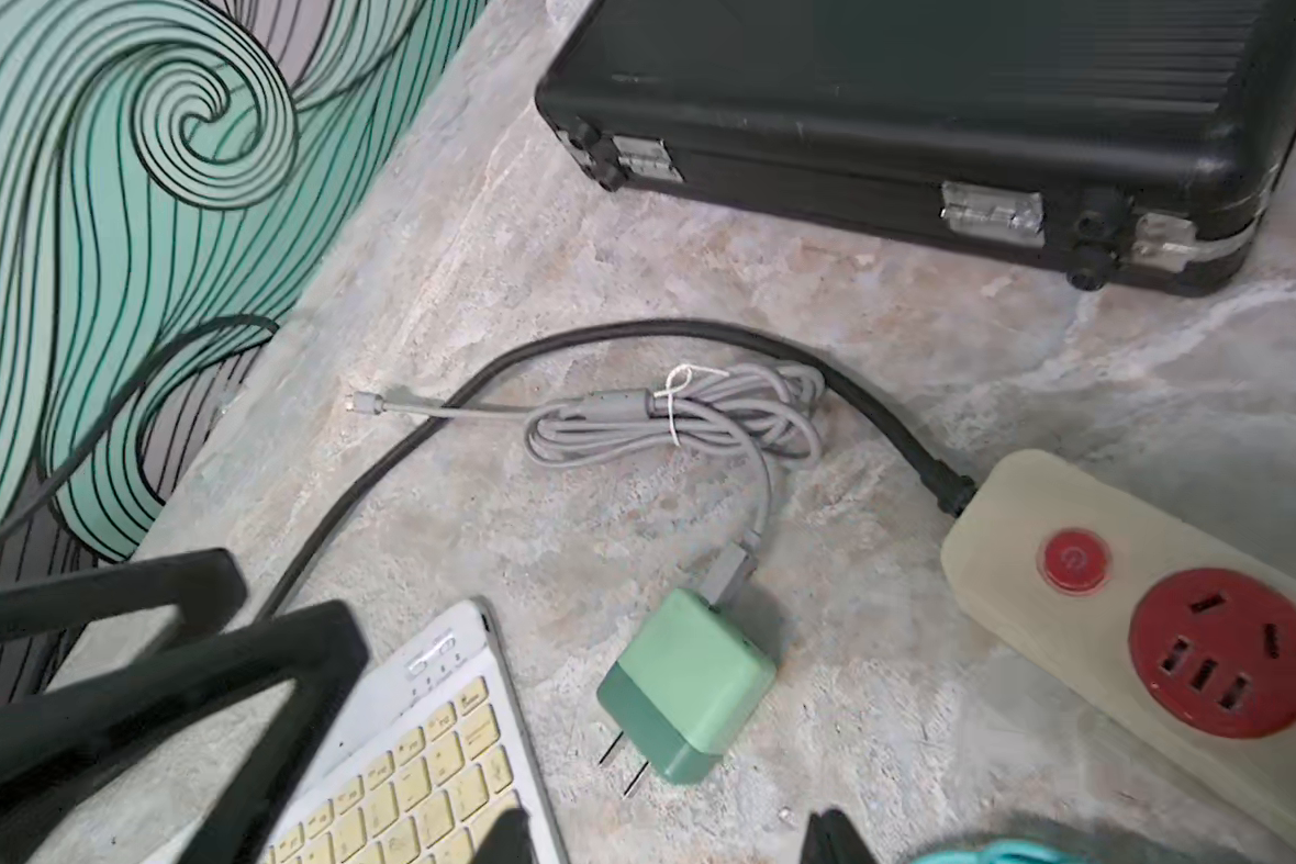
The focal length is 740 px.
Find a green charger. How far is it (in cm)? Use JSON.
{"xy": [685, 683], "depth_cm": 23.4}
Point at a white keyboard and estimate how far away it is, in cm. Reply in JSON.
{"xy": [422, 765], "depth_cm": 29.9}
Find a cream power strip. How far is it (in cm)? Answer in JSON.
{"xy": [1205, 647], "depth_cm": 17.7}
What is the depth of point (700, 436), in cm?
30.1
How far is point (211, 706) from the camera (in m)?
0.123
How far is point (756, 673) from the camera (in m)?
0.232
